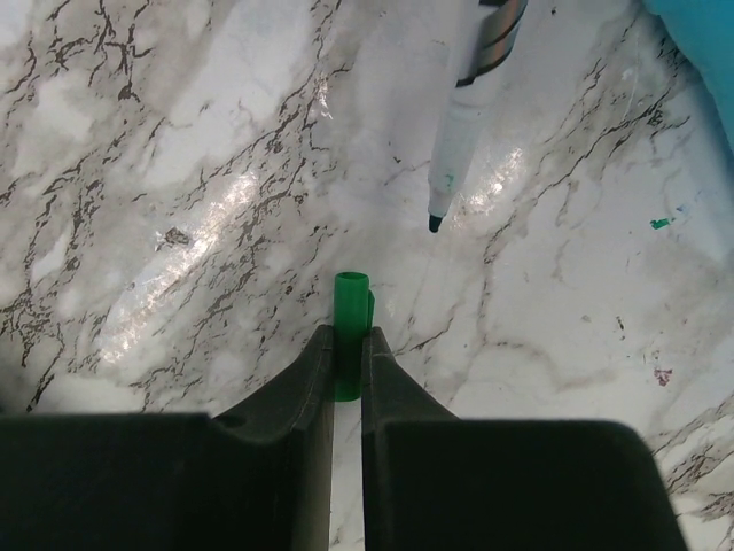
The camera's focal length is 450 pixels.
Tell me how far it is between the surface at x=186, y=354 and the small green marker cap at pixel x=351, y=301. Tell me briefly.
About 59 millimeters.
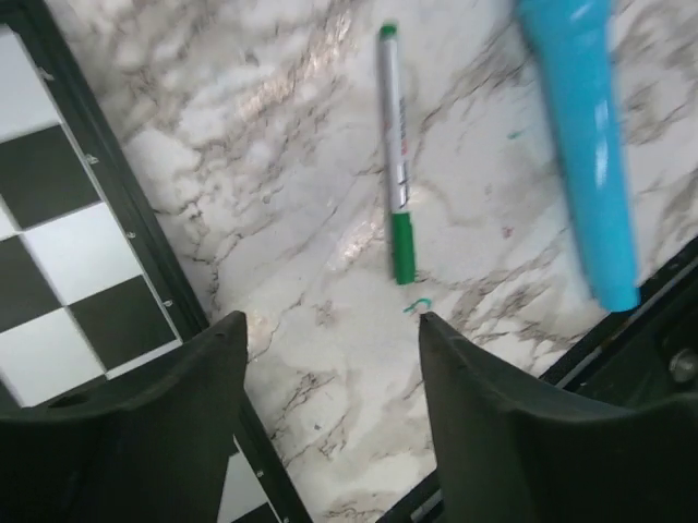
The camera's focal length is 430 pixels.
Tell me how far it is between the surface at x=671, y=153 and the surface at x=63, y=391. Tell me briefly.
About 412 millimeters.
